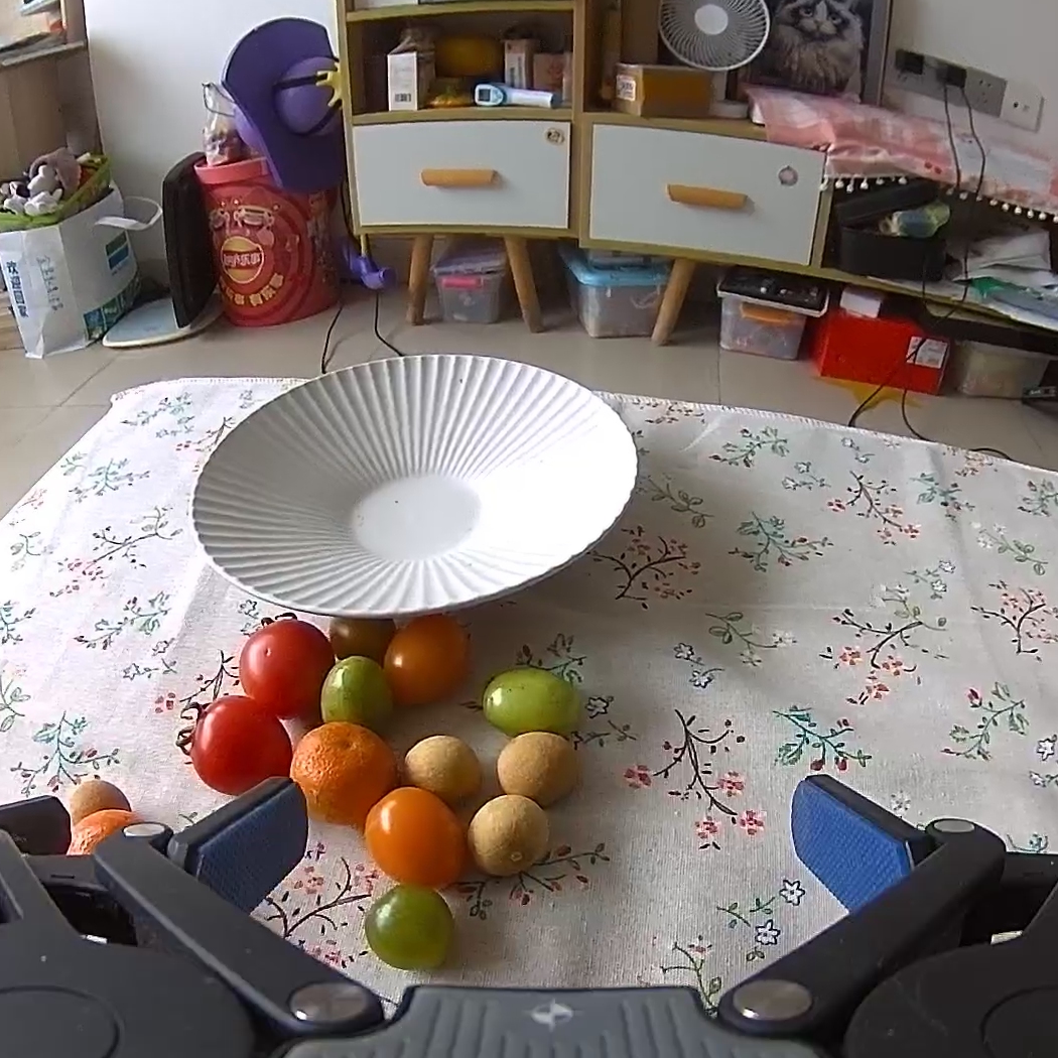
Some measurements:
What's the minimum gripper opening that fits around the green fruit at (524, 698)? I need it in centimetres. Number only.
2.2
What depth does the camera see the green fruit at (524, 698) at? I need it in centimetres. Number only.
25.8
Which is further off, the floral cloth at (949, 630) or the white plate at (412, 485)?
white plate
Roughly how long would you say the green fruit at (524, 698) is? I need it in centimetres. Number only.
3.4
Give an estimate of the distance between the green fruit at (524, 698) and the white plate at (412, 485). I need it in centimetres. Number only.
15.9
